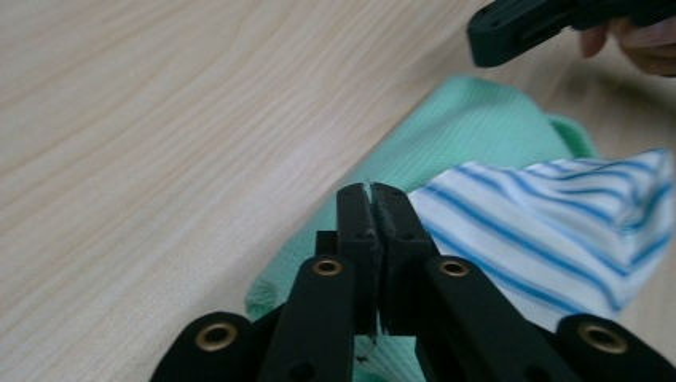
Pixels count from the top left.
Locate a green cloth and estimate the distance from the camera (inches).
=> (479, 128), 6 inches
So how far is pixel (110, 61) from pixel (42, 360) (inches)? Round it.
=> 6 inches.
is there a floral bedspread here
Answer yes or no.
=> No.
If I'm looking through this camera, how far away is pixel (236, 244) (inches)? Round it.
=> 6 inches.
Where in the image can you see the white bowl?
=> Not visible.
